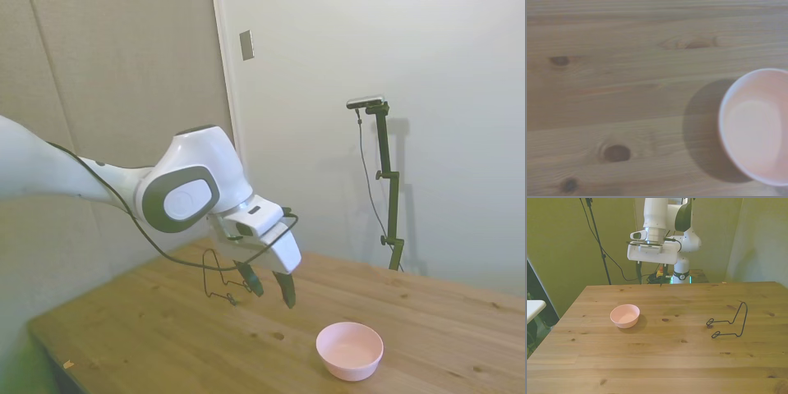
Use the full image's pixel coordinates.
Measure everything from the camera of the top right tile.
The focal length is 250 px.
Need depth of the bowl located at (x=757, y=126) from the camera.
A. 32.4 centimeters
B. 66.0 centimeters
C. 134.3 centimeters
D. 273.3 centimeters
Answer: A.
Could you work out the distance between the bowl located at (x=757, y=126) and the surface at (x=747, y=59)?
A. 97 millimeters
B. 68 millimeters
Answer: A.
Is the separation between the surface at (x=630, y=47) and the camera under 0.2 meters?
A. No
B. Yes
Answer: A.
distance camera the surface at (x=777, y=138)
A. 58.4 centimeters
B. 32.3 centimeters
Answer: B.
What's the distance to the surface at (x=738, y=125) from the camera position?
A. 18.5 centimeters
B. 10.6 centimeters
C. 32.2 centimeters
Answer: C.
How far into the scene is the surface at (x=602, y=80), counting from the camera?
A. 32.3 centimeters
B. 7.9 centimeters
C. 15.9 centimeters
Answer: A.
